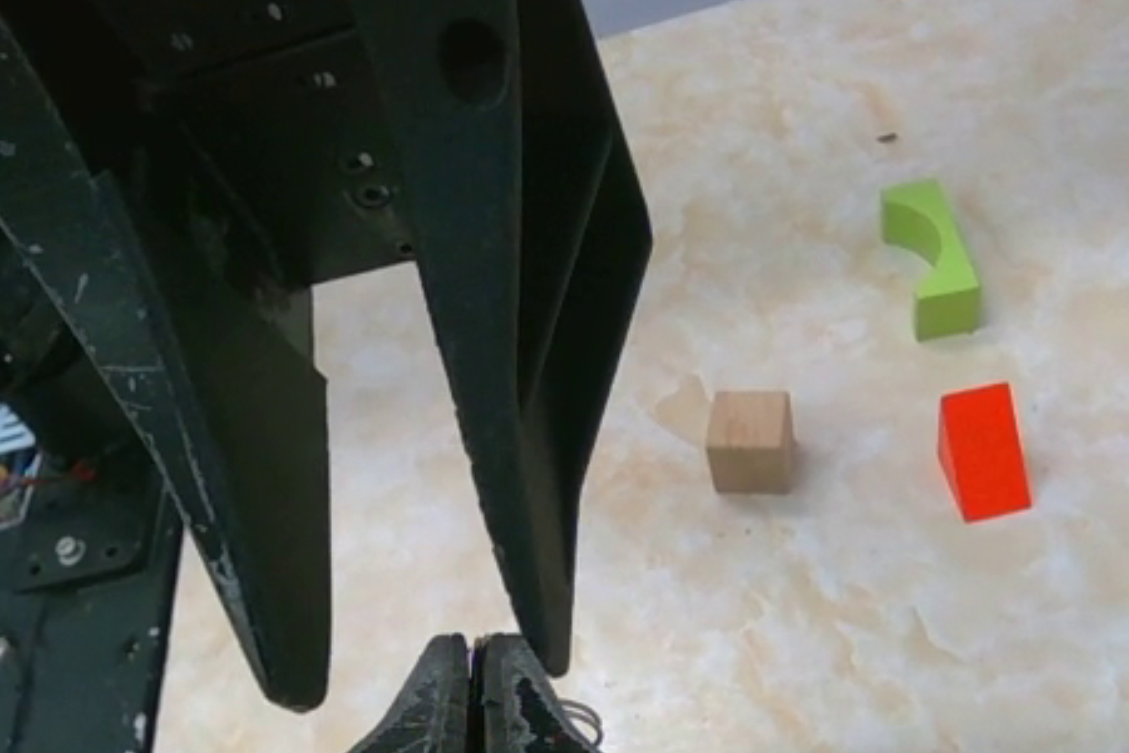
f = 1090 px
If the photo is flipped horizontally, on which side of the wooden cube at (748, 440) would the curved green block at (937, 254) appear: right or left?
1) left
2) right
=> 1)
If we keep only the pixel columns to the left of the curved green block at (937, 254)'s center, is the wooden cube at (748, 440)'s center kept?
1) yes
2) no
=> 1)
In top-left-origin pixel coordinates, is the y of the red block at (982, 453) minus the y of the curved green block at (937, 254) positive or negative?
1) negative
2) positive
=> 2)
